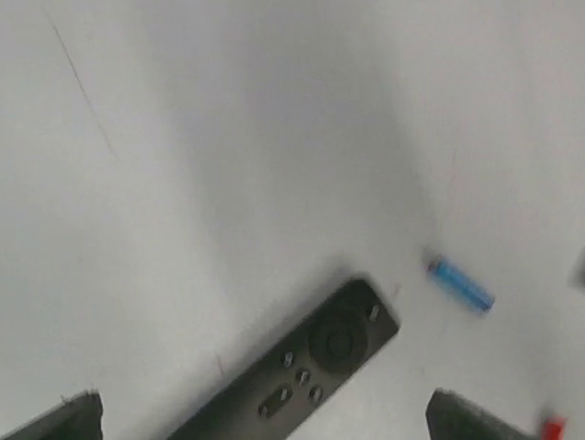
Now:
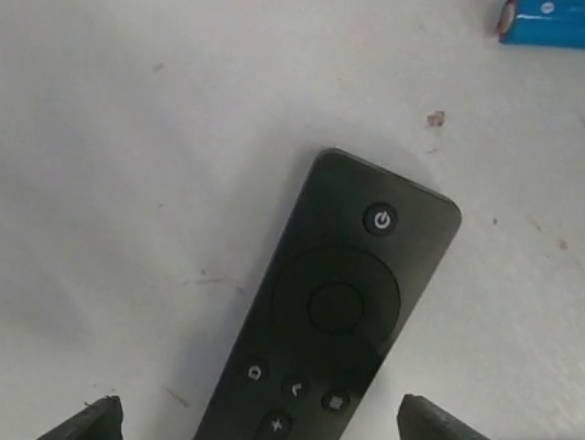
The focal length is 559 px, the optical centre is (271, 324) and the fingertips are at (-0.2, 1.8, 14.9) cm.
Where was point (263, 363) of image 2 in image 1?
[294, 355]
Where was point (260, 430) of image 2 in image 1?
[274, 393]
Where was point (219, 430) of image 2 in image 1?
[257, 379]
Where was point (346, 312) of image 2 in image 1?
[342, 349]
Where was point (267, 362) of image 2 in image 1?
[296, 355]
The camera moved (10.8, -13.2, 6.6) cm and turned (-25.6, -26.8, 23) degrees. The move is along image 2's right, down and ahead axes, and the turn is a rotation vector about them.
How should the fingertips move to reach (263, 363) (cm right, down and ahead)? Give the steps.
Match in image 1: (294, 355)
Lens distortion: small
Without the rotation = (294, 355) rotated by (25.6, 26.8, -23) degrees = (550, 2)
Disparity in y = 2 - 363 = -361 px
Pixels from centre = 2 - 324 = -322 px
Depth = (focal length * move down - pixels from centre * move ahead) / disparity = (559 * (-13.2) - (-322) * 6.6) / (-361) = (-7378.8 - (-2125.2)) / (-361) = -5253.6 / (-361) = 14.6 cm
Right of the camera = (x - centre x) * depth / focal length = (263 - 271) * 14.6 / 559 = -0.2 cm
Down from the camera = (y - centre y) * depth / focal length = (363 - 324) * 14.6 / 559 = 1.0 cm
Offset = (right, down, depth) - fingertips = (-0.2, 1.0, 14.6) - (-0.2, 1.8, 14.9) = (0.0, -0.8, -0.3) cm
Is that point where the fingertips would close? yes
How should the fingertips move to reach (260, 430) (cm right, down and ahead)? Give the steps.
Match in image 1: (274, 393)
Lens distortion: small
Without the rotation = (274, 393) rotated by (25.6, 26.8, -23) degrees = (538, 61)
Disparity in y = 61 - 430 = -369 px
Pixels from centre = 61 - 324 = -263 px
Depth = (focal length * move down - pixels from centre * move ahead) / disparity = (559 * (-13.2) - (-263) * 6.6) / (-369) = (-7378.8 - (-1735.8)) / (-369) = -5643 / (-369) = 15.3 cm
Right of the camera = (x - centre x) * depth / focal length = (260 - 271) * 15.3 / 559 = -0.3 cm
Down from the camera = (y - centre y) * depth / focal length = (430 - 324) * 15.3 / 559 = 2.9 cm
Offset = (right, down, depth) - fingertips = (-0.3, 2.9, 15.3) - (-0.2, 1.8, 14.9) = (-0.1, 1.1, 0.4) cm
Is that point where the fingertips would close? maybe
